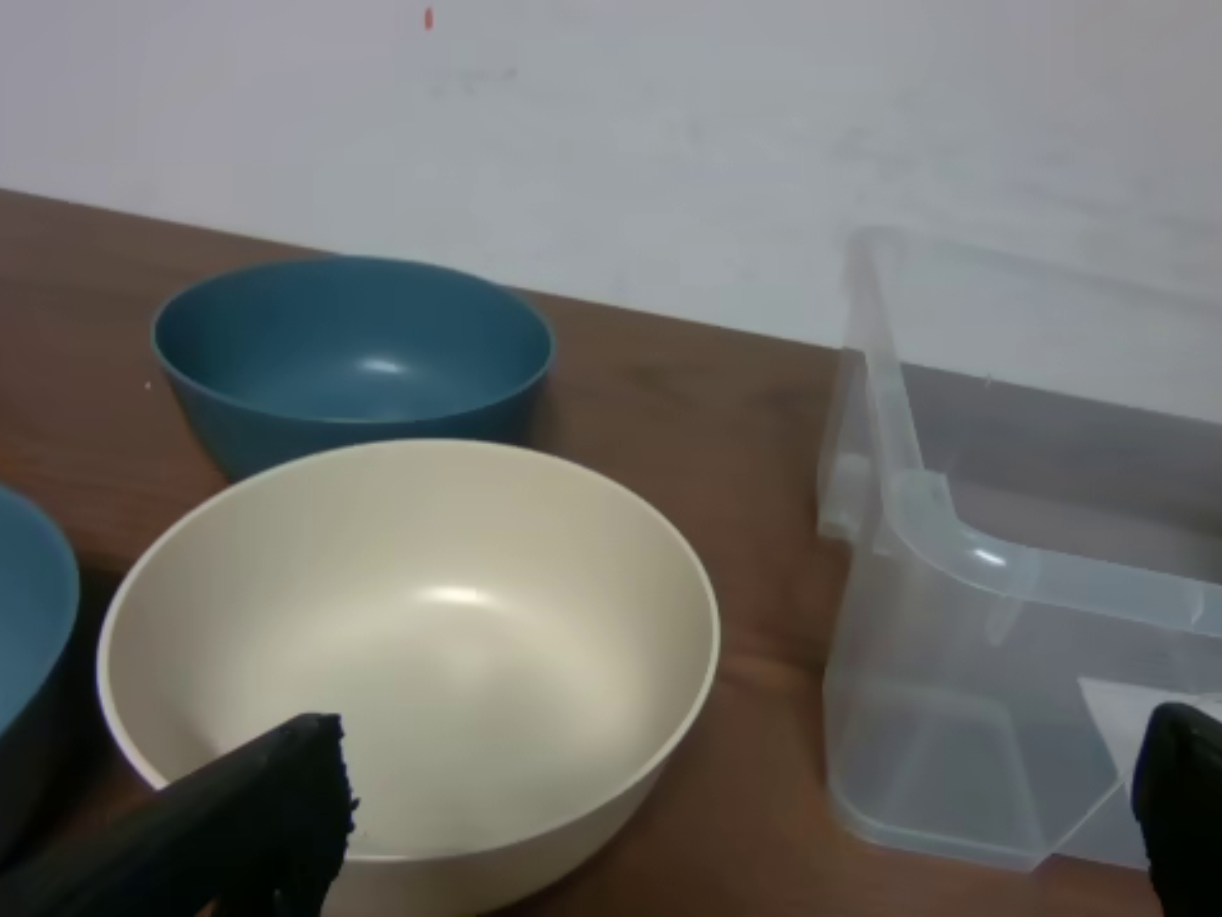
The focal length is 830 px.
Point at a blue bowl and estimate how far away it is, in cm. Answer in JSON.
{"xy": [327, 352], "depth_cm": 43.1}
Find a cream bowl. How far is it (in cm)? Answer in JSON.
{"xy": [428, 587], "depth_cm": 31.7}
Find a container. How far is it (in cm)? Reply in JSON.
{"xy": [1073, 408], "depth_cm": 45.4}
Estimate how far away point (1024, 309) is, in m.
0.422
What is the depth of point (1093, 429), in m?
0.460
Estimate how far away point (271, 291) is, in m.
0.405
